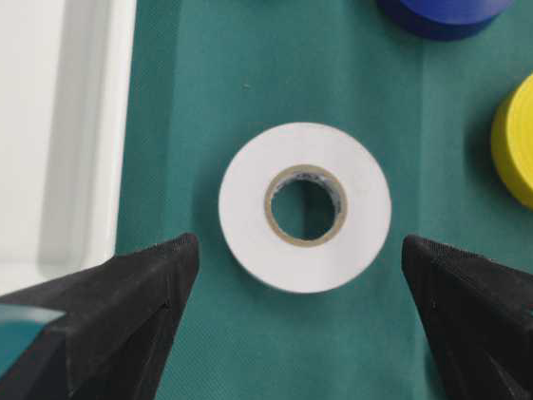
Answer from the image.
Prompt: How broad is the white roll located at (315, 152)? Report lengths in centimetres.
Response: 7.6

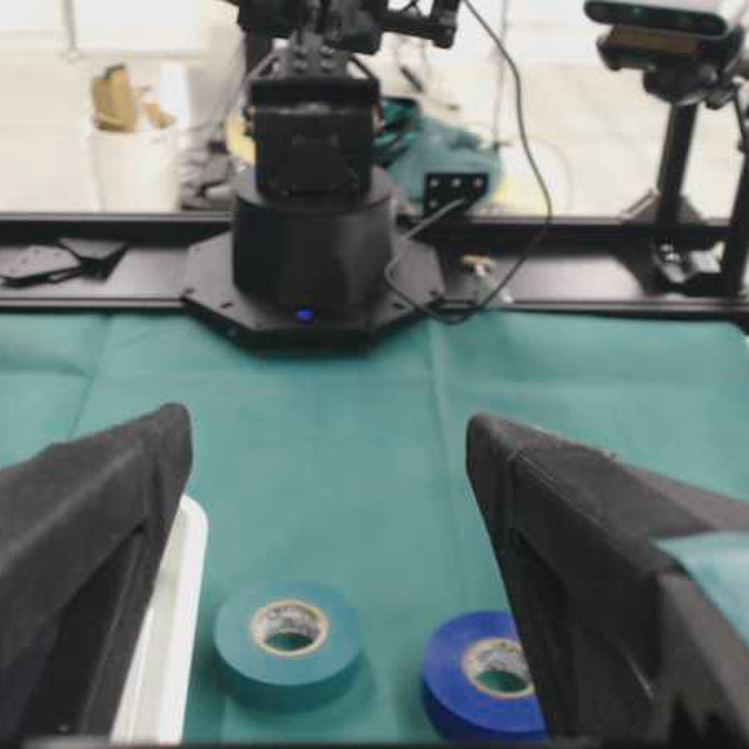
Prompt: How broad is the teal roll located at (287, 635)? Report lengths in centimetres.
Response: 6.9

